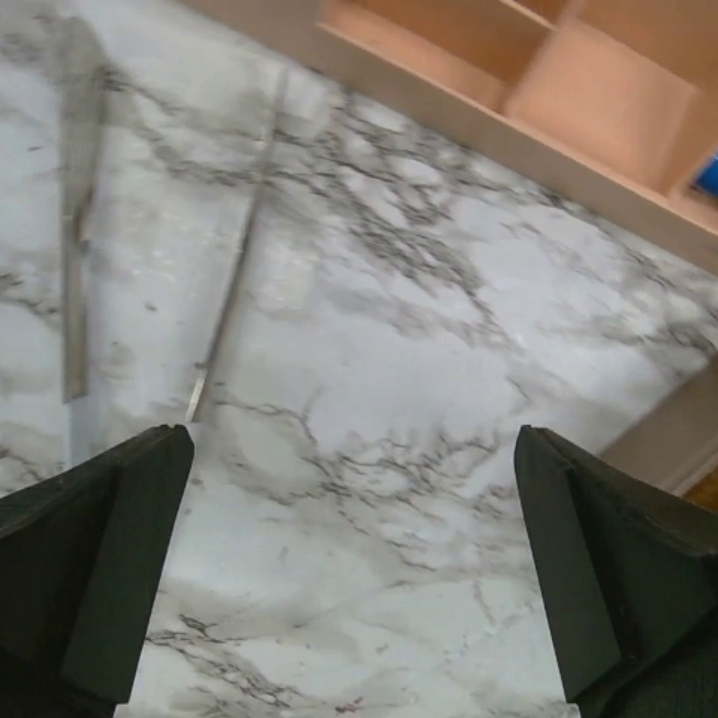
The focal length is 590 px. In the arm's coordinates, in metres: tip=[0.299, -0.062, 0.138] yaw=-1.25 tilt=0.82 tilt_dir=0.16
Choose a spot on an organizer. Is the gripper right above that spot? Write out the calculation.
Organizer: pixel (608, 100)
Spot straight below the gripper: (314, 387)
Offset right in the image ≈ 0.127 m
Offset up in the image ≈ 0.129 m
Image right, in the arm's axes = (cos(yaw), sin(yaw)) = (cos(-1.25), sin(-1.25)) = (0.315, -0.949)
Image up, in the arm's axes = (-sin(yaw), cos(yaw)) = (0.949, 0.315)
Move = offset right · image right + offset up · image up = 0.127 · (0.315, -0.949) + 0.129 · (0.949, 0.315) = (0.162, -0.080) m
New position = tip + move = (0.299, -0.062) + (0.162, -0.080) = (0.461, -0.142) m
Length of the move = √(0.162² + (-0.080)²) = 0.181 m
Lined up (within 0.02 m)? 0.181 ≥ 0.02, so no
